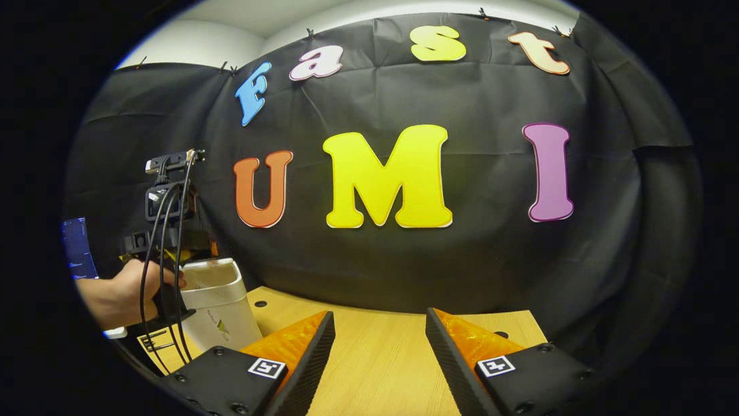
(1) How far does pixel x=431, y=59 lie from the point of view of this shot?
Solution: About 22.1 inches.
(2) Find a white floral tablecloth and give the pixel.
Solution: Not found.
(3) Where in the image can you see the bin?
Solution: x=222, y=304
